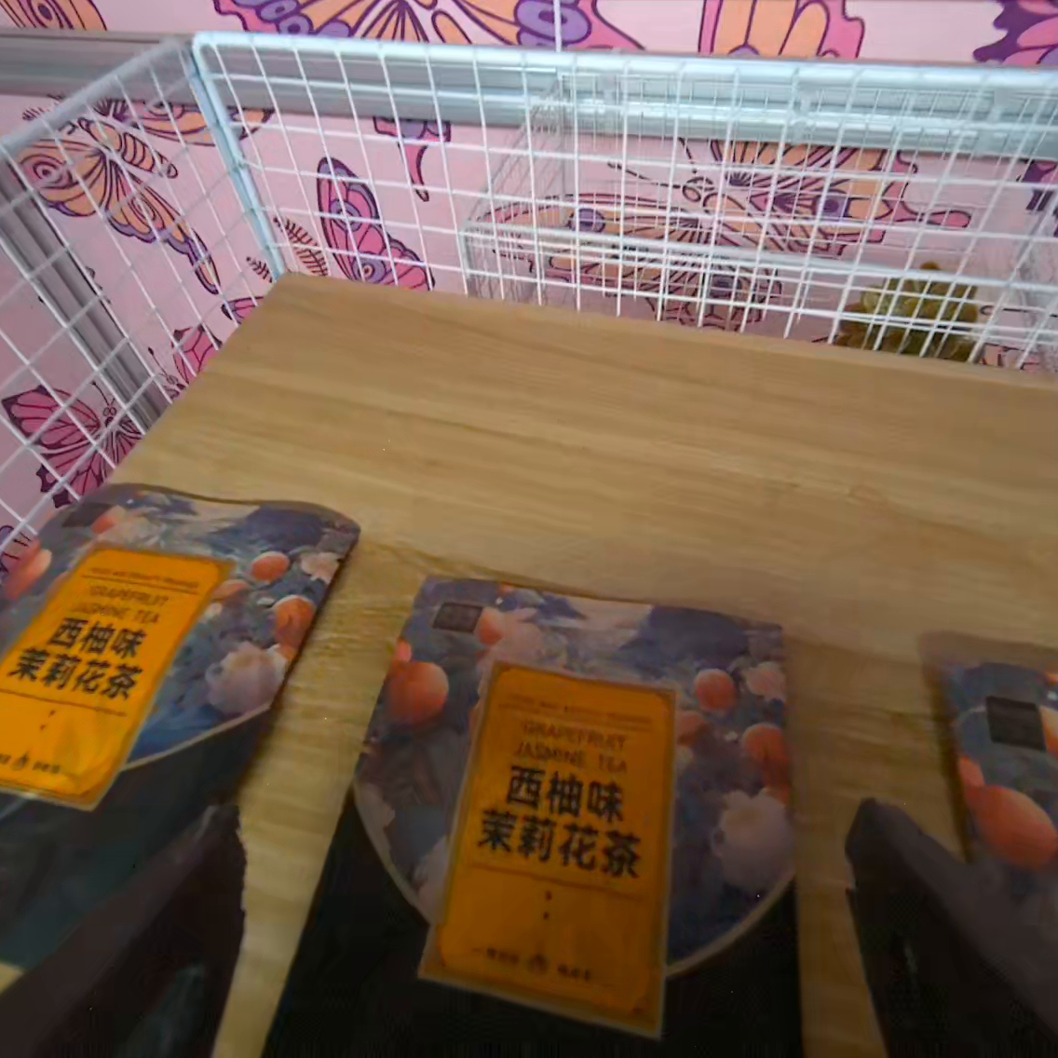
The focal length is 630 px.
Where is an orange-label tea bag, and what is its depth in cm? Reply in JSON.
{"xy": [552, 928], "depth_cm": 10.1}
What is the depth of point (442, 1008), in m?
0.10
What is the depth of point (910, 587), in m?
0.14
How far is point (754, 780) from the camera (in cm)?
11.5
